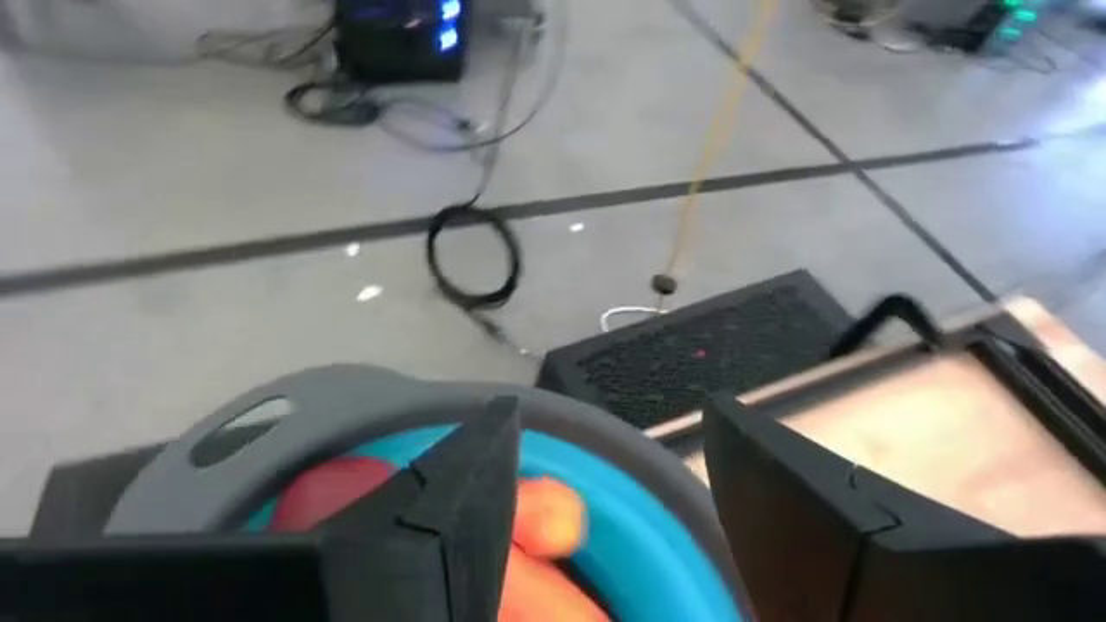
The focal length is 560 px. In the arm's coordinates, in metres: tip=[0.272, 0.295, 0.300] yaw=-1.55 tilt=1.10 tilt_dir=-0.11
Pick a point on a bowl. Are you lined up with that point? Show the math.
Bowl: pixel (593, 500)
Going straight down, the gripper lands at: (514, 577)
Error right in the image: about 0.032 m
Error up in the image: about 0.034 m
Image right, in the arm's axes = (cos(yaw), sin(yaw)) = (cos(-1.55), sin(-1.55)) = (0.021, -1.000)
Image up, in the arm's axes = (-sin(yaw), cos(yaw)) = (1.000, 0.021)
Move = error right * image right + error up * image up = 0.032 * (0.021, -1.000) + 0.034 * (1.000, 0.021) = (0.035, -0.031) m
New position = tip + move = (0.272, 0.295) + (0.035, -0.031) = (0.307, 0.264) m
Length of the move = sqrt(0.035^2 + (-0.031)^2) = 0.047 m
Lined up (within 0.02 m)? 0.047 >= 0.02, so no
